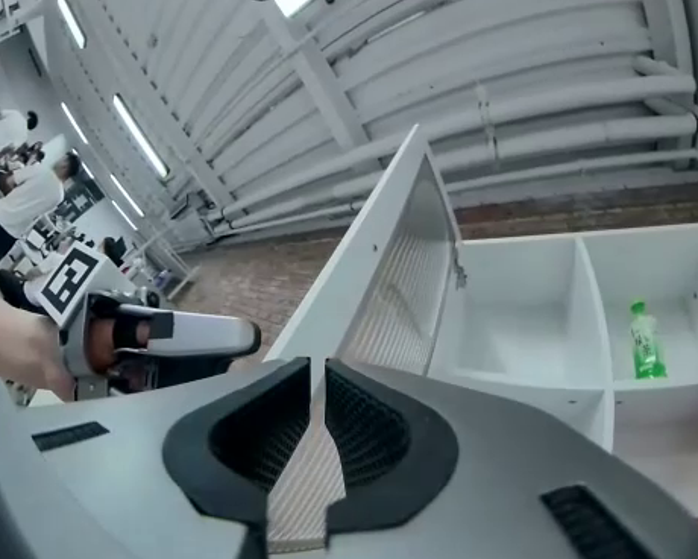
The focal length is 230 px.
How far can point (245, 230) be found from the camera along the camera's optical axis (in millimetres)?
2056

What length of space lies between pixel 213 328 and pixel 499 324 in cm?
67.5

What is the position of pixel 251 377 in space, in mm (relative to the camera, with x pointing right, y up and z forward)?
(-38, -41, 86)

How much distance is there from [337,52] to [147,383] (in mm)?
1602

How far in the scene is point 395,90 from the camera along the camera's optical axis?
41.02 inches

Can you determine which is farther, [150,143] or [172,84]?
[150,143]

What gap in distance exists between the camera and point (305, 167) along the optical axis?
1.723 metres

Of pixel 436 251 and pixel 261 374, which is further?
pixel 436 251

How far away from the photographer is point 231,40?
97.2cm

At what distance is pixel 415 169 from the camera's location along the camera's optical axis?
317mm

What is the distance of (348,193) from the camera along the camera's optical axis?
4.195ft

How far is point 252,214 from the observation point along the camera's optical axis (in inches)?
74.31

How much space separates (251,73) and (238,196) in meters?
1.474

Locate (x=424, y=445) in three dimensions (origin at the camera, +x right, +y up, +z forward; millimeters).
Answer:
(20, -44, 54)

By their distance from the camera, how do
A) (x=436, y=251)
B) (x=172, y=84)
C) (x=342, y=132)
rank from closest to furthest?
1. (x=436, y=251)
2. (x=342, y=132)
3. (x=172, y=84)

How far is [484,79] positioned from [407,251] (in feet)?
4.158

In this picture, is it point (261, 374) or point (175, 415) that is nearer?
point (175, 415)

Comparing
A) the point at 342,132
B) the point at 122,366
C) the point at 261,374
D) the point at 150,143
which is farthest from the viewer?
the point at 150,143

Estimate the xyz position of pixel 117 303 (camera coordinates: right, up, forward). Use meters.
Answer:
(-0.161, -0.023, 0.116)

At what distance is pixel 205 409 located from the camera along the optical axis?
60 mm

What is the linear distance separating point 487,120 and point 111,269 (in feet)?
3.670

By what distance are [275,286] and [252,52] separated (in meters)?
1.654

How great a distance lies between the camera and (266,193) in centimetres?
157.7
